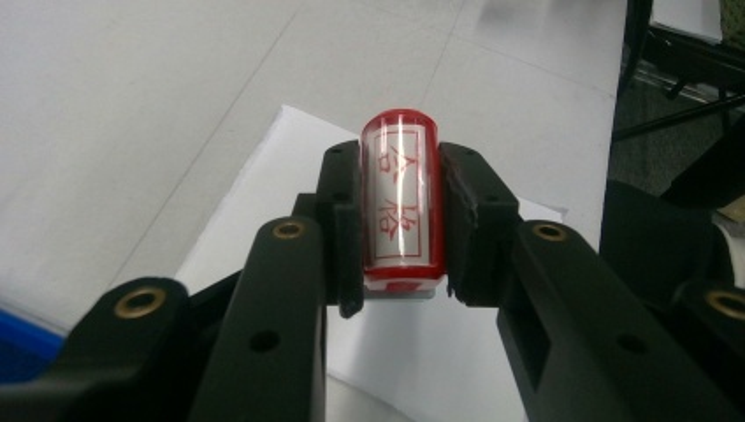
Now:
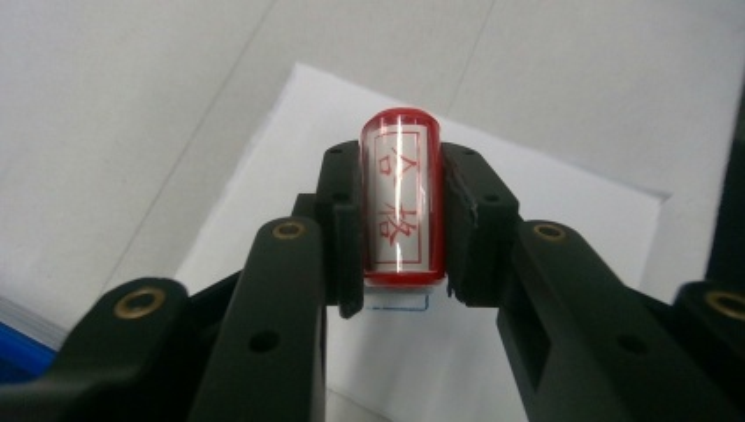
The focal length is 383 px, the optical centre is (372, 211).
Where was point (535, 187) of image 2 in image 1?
hidden
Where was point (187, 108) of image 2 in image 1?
[188, 138]
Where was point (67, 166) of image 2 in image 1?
[76, 184]
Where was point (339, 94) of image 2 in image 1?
[319, 131]
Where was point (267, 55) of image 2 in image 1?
[258, 99]
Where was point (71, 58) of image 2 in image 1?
[83, 95]
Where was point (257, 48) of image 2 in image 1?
[249, 94]
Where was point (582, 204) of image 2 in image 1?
hidden
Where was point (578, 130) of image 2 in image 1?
[502, 164]
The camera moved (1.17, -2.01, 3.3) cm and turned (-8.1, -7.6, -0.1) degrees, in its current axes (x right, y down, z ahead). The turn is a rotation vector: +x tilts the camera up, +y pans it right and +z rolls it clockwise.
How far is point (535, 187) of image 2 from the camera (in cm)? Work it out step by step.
Match in image 1: hidden, so can't triangulate
Depth by eye: about 14.4 cm
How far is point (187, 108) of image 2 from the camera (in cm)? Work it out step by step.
Match in image 1: (188, 138)
Lens distortion: small
With the camera's turn undone = (188, 138) rotated by (8.1, 7.6, 0.1) degrees = (242, 85)
Disparity in x = 242 - 187 = 55 px
Pixels from centre = 242 - 372 = -130 px
Depth = (focal length * move right - pixels from centre * move ahead) / disparity = (383 * 1.17 - (-130) * 3.3) / 55 = (448.11 - (-429)) / 55 = 877.11 / 55 = 15.9 cm
